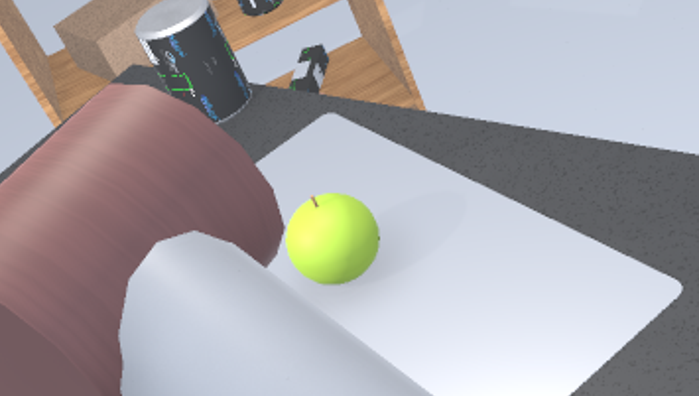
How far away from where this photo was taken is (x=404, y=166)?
0.98m

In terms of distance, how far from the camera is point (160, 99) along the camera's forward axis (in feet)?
1.25

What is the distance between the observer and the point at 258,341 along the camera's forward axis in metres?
0.33

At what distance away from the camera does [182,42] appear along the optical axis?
1092 millimetres

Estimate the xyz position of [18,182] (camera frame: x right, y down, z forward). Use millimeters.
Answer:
(-100, -5, 364)

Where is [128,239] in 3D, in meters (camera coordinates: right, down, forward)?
(-0.065, 0.012, 0.351)

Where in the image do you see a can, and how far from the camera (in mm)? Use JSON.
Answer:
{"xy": [193, 56], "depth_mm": 1102}

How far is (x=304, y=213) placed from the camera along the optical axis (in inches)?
33.96

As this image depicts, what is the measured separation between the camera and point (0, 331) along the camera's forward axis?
344mm

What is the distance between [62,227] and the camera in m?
0.35

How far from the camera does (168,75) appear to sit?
3.667 feet
